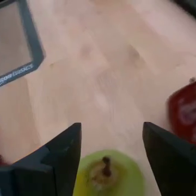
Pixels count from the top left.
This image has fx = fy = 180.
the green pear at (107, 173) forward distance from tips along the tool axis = 55 mm
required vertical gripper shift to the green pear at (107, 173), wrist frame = 89 mm down
